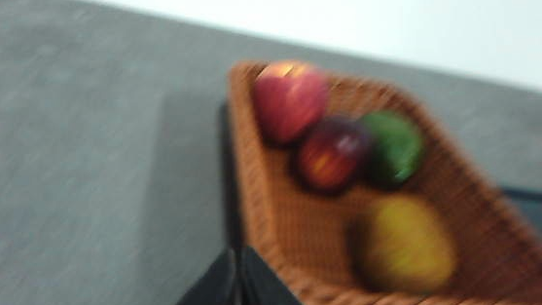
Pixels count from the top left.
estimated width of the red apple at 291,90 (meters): 0.065
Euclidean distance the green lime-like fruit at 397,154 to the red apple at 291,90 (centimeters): 10.3
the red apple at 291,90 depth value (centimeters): 37.9
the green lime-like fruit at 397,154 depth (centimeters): 36.6
